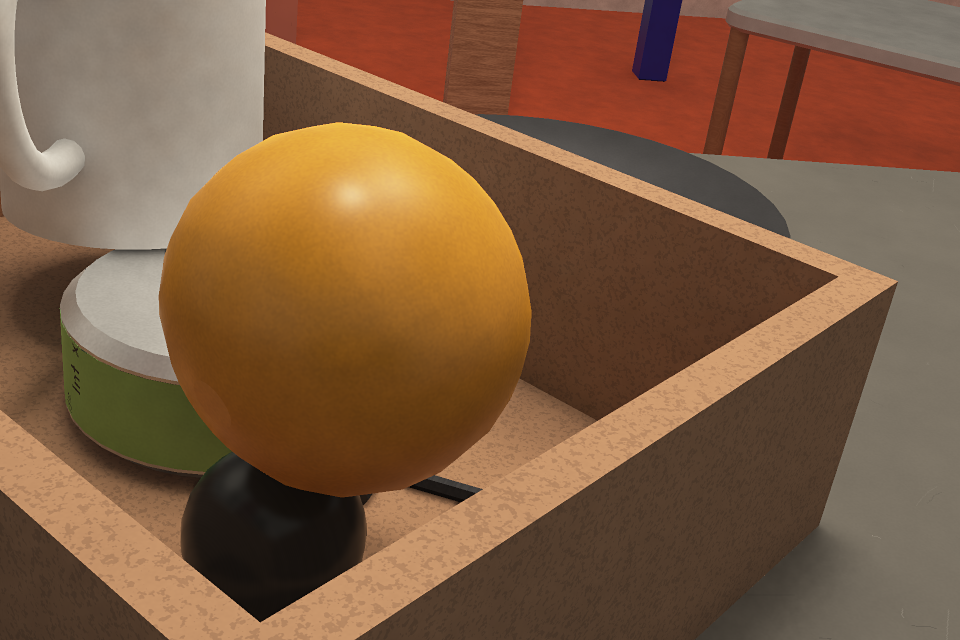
From the viewpoint of this photo, the ball @ (268, 536) is 23.2 centimeters away.
The spot at (317, 378) is at a depth of 19.5 centimeters.
The photo places the spot at (248, 535) at a depth of 23.2 centimeters.
